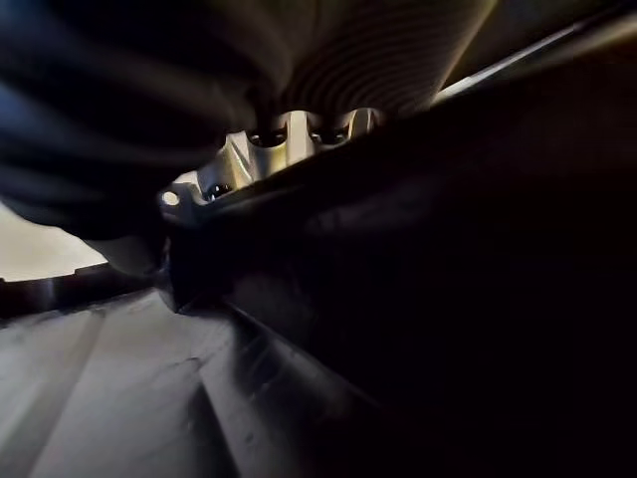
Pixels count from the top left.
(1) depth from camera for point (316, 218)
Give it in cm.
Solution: 7.9
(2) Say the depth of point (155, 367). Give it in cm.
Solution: 9.9
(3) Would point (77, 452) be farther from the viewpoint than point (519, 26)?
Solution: no
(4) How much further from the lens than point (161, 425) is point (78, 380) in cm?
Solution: 2.4
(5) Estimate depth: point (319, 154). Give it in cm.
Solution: 7.5
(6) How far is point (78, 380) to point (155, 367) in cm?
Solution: 2.6
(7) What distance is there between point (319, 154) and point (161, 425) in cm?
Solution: 7.6
